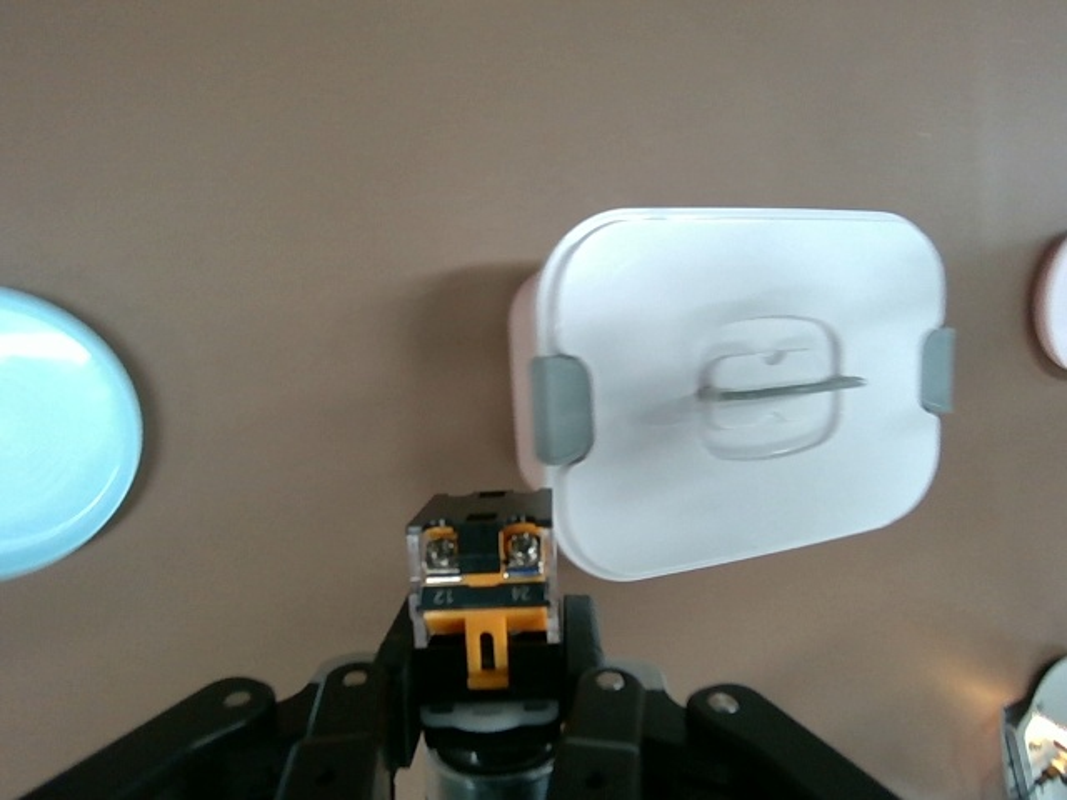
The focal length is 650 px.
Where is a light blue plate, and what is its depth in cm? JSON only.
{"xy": [69, 399], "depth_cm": 42.5}
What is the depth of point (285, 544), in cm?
48.9
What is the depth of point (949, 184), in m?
0.679
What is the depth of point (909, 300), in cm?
47.1
